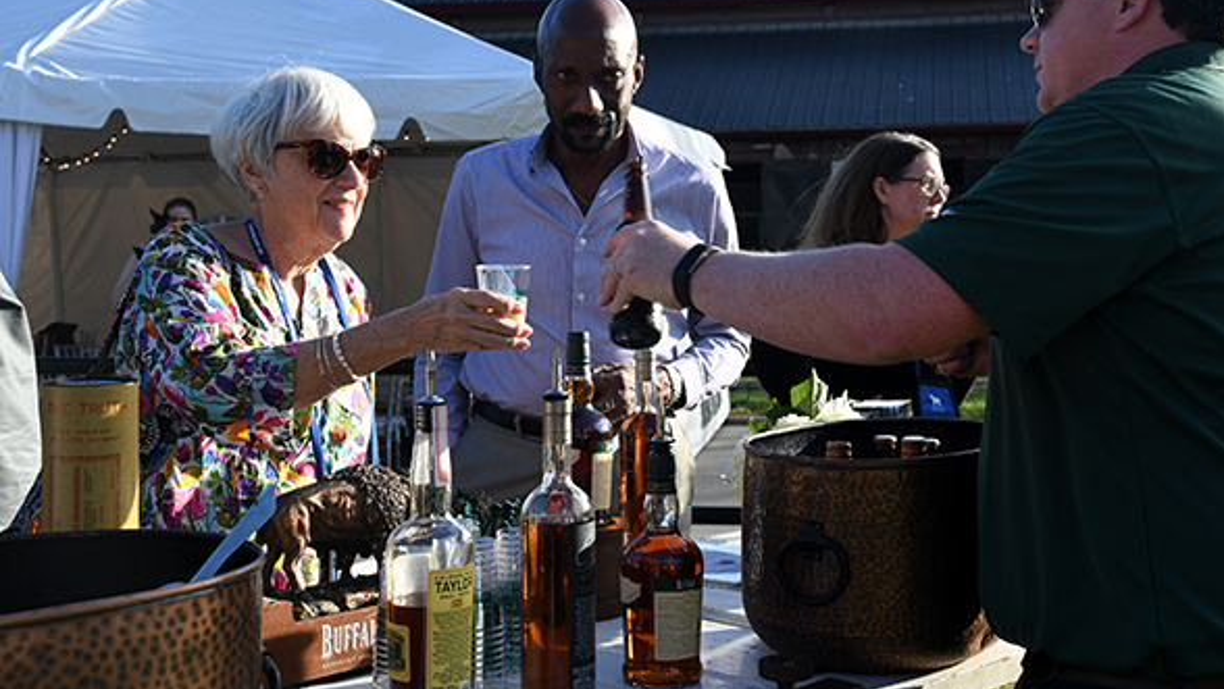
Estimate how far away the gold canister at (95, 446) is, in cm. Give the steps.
Opposite edges: (90, 379), (89, 529)
True size ~ 20.4 cm
Size in the image = sqrt((90 - 89)**2 + (529 - 379)**2) = 150 px
Focal length ~ 1150 px
Depth = focal length * true size / size in the image = 1150 * 20.4 / 150 = 156.4 cm
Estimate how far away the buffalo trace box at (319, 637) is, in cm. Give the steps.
Opposite edges: (262, 642), (373, 642)
True size ~ 16.6 cm
Size in the image = 373 - 262 = 111 px
Depth = focal length * true size / size in the image = 1150 * 16.6 / 111 = 172.0 cm
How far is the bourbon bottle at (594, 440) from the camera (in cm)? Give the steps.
Opposite edges: (583, 330), (602, 526)
True size ~ 32.7 cm
Size in the image = sqrt((602 - 583)**2 + (526 - 330)**2) = 197 px
Depth = focal length * true size / size in the image = 1150 * 32.7 / 197 = 190.9 cm
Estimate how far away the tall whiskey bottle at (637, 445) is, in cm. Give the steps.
Opposite edges: (653, 353), (624, 518)
True size ~ 30.4 cm
Size in the image = sqrt((653 - 624)**2 + (518 - 353)**2) = 168 px
Depth = focal length * true size / size in the image = 1150 * 30.4 / 168 = 208.1 cm
